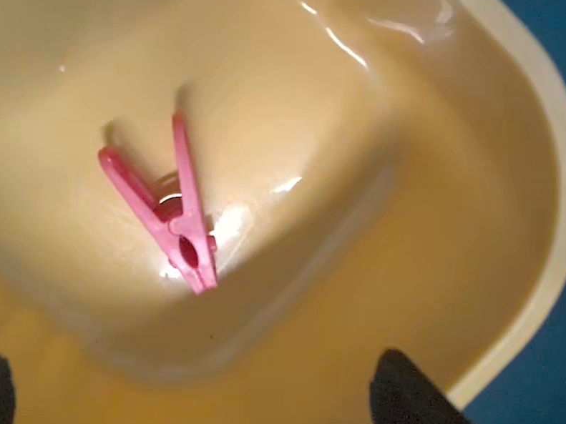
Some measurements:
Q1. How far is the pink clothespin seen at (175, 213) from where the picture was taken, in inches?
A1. 6.6 inches

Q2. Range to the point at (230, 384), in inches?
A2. 7.3 inches

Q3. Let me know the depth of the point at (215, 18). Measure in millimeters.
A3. 149 millimeters

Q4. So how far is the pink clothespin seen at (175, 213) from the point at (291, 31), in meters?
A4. 0.070 meters

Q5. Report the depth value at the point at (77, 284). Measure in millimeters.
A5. 173 millimeters

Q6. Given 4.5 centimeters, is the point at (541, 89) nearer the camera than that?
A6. no

